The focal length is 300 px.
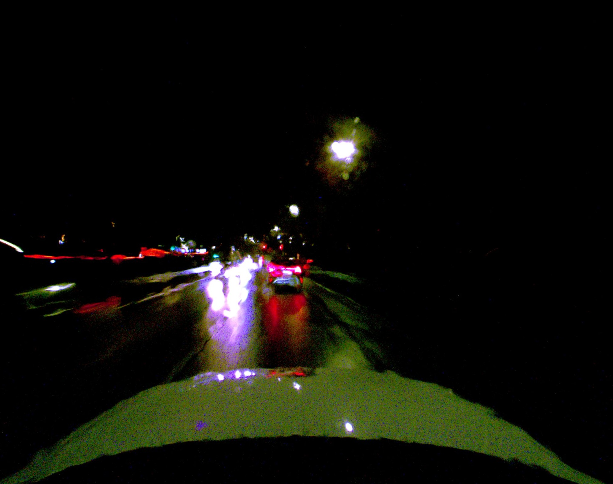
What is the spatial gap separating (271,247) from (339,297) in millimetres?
23393

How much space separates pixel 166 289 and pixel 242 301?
18.0 feet

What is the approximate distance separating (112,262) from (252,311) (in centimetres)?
1389

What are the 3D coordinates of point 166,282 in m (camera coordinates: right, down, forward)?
(-8.14, 2.35, 16.72)

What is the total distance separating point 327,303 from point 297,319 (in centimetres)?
253

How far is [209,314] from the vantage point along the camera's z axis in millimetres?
7874

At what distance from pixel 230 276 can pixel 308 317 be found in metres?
14.8

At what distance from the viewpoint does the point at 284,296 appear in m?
13.1

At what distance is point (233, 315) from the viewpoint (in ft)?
25.5

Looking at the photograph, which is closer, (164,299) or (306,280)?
(164,299)

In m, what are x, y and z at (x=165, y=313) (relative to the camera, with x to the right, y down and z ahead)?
(-3.91, 1.95, 7.93)

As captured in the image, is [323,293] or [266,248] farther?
[266,248]

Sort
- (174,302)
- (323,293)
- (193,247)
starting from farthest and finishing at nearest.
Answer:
(193,247) > (323,293) > (174,302)

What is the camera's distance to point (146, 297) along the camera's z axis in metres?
11.1

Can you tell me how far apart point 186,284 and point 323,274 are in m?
11.9

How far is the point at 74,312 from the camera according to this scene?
145 inches

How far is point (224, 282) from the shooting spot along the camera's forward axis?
20.9 meters

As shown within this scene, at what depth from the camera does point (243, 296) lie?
11.5m

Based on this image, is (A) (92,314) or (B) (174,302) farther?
(B) (174,302)

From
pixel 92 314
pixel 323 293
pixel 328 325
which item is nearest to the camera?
pixel 92 314

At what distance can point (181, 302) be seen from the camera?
32.1 feet

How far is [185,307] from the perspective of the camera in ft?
29.3

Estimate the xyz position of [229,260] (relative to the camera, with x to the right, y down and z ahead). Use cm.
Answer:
(-558, 132, 2102)
